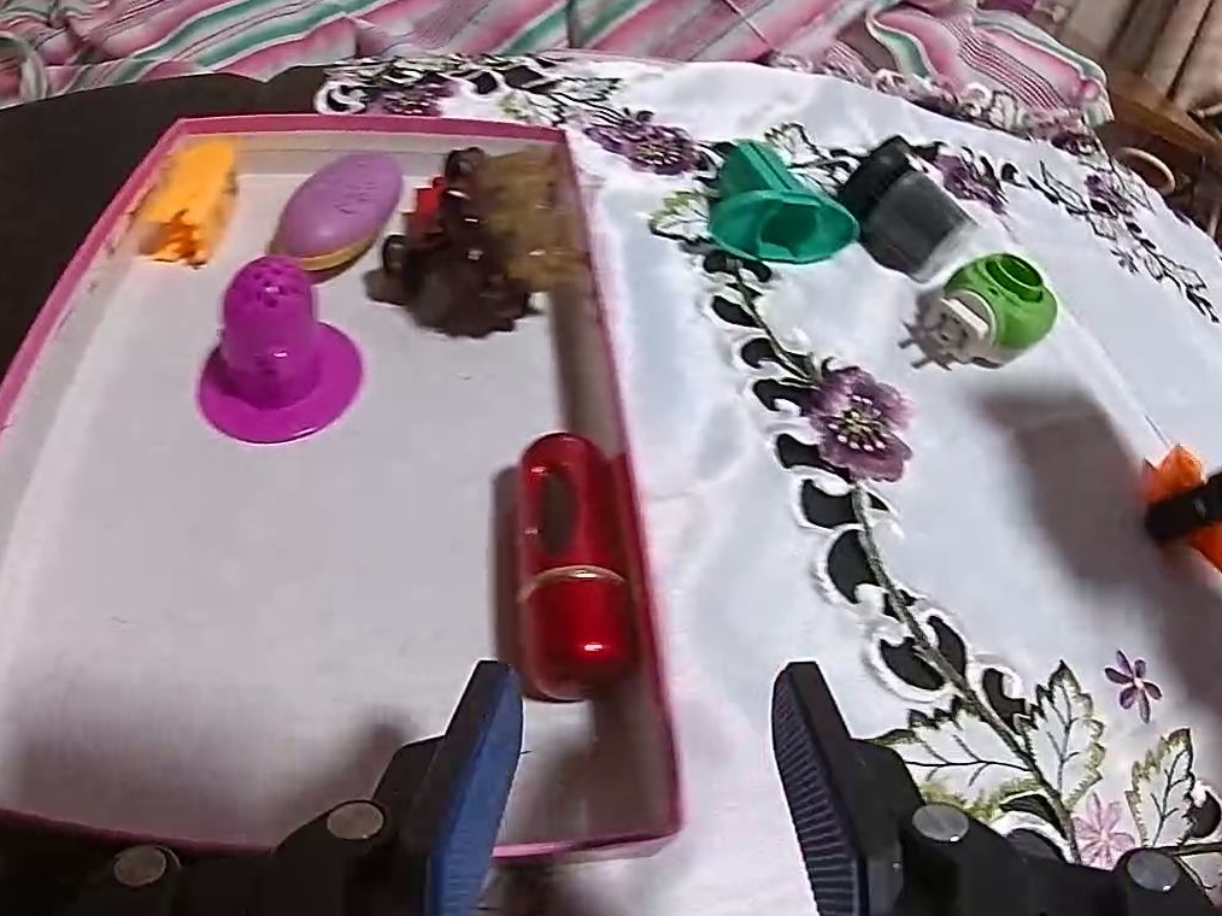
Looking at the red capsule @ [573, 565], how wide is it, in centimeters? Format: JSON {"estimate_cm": 2.6}
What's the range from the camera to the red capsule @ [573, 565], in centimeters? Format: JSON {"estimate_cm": 17.6}
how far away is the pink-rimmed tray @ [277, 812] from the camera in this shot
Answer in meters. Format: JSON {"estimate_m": 0.145}
